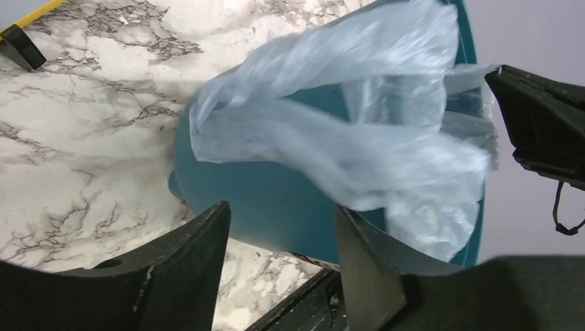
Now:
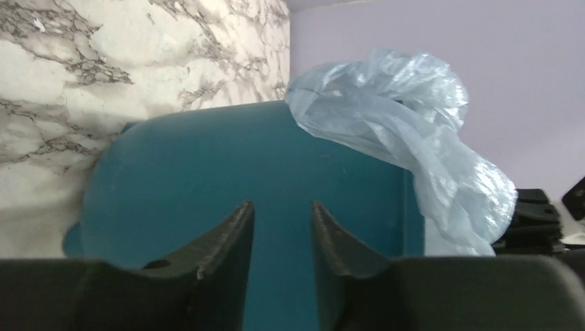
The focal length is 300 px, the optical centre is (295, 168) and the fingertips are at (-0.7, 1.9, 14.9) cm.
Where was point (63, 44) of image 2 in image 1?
[142, 31]
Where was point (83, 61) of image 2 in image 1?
[159, 41]
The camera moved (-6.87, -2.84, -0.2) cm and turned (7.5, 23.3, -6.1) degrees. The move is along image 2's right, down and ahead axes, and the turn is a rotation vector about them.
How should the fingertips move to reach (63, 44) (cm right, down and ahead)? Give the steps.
In image 1: (142, 31)
Lens distortion: small
Corrected for the turn = (142, 31) rotated by (-7.5, -23.3, 6.1) degrees = (-24, 10)
Disparity in x = -24 - 63 = -87 px
Pixels from centre = -24 - 295 = -319 px
Depth = (focal length * move right - pixels from centre * move ahead) / disparity = (300 * (-6.87) - (-319) * (-0.2)) / (-87) = (-2061 - 63.8) / (-87) = -2124.8 / (-87) = 24.4 cm
Right of the camera ~ -19.2 cm
Down from the camera ~ -10.3 cm
Offset = (right, down, depth) - fingertips = (-19.2, -10.3, 24.4) - (-0.7, 1.9, 14.9) = (-18.5, -12.2, 9.5) cm
Between the fingers? no
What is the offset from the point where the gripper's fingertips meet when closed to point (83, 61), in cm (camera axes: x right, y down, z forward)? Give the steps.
In image 1: (159, 41)
Lens distortion: small
Corrected for the turn = (159, 41) rotated by (-7.5, -23.3, 6.1) degrees = (1, 29)
Disparity in x = 1 - 83 = -82 px
Pixels from centre = 1 - 295 = -294 px
Depth = (focal length * move right - pixels from centre * move ahead) / disparity = (300 * (-6.87) - (-294) * (-0.2)) / (-82) = (-2061 - 58.8) / (-82) = -2119.8 / (-82) = 25.9 cm
Right of the camera ~ -18.7 cm
Down from the camera ~ -9.4 cm
Offset = (right, down, depth) - fingertips = (-18.7, -9.4, 25.9) - (-0.7, 1.9, 14.9) = (-18.0, -11.3, 11.0) cm
Between the fingers? no
